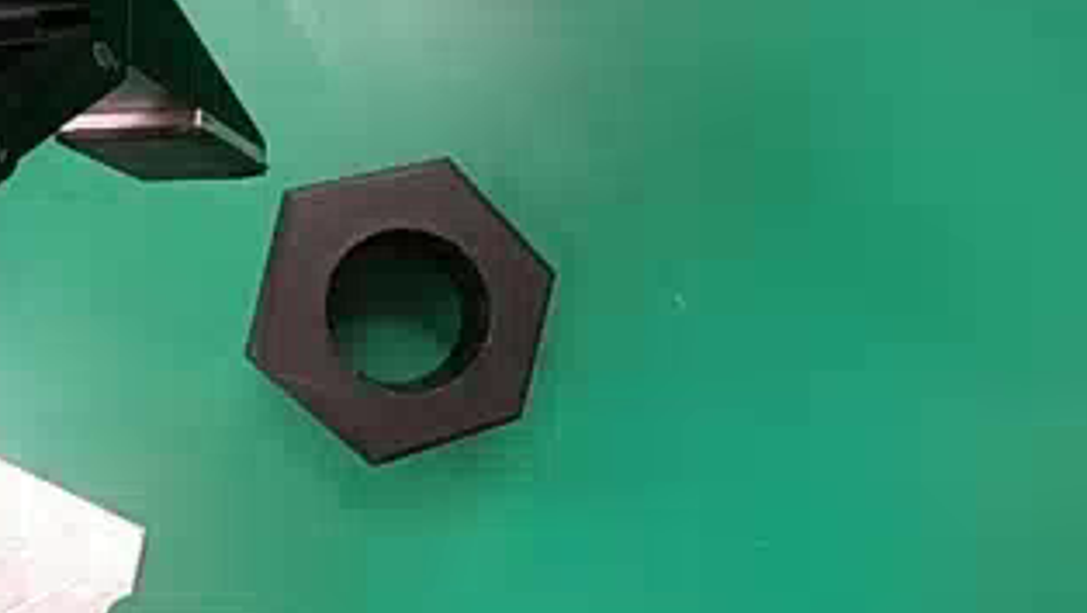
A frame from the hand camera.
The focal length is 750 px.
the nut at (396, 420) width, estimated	3.4 inches
